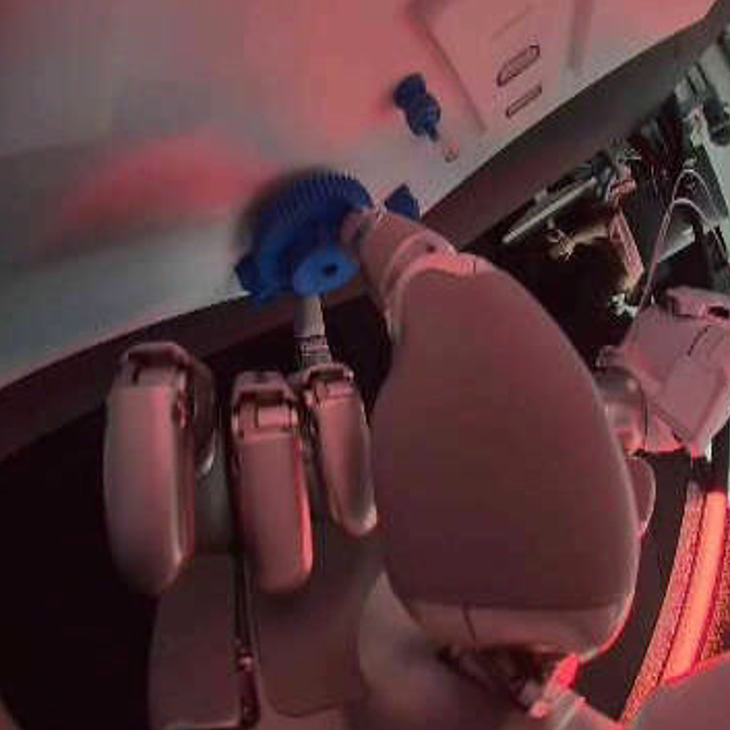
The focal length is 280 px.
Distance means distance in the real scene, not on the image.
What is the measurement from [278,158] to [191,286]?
7.7 centimetres

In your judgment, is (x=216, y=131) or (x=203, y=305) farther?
(x=203, y=305)

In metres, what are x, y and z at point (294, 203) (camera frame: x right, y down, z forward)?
(-0.030, -0.053, 0.107)

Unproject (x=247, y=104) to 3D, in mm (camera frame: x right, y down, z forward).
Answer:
(-36, -60, 64)

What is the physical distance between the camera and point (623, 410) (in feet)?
0.502

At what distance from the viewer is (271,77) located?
0.060 meters

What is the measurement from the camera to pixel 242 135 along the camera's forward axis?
2.90 inches

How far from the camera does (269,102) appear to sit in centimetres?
6.8

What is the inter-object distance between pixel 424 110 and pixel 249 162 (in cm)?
6.8

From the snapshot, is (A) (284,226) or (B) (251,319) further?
(B) (251,319)

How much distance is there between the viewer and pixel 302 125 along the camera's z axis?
3.32 inches

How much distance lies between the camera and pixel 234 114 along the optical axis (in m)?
0.065

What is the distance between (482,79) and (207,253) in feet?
0.462

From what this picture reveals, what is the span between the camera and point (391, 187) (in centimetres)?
16.6

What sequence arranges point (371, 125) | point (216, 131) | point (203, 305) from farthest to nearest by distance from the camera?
point (203, 305)
point (371, 125)
point (216, 131)

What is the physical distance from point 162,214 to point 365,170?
0.099m

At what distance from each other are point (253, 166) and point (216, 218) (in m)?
0.025

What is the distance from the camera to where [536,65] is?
0.088 metres

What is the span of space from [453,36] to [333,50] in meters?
0.041

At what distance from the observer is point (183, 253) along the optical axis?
10.6 centimetres

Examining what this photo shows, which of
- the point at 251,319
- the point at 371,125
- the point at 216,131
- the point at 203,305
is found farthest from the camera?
the point at 251,319

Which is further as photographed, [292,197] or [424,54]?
[292,197]

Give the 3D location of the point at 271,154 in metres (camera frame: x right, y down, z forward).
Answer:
(-0.035, -0.062, 0.089)
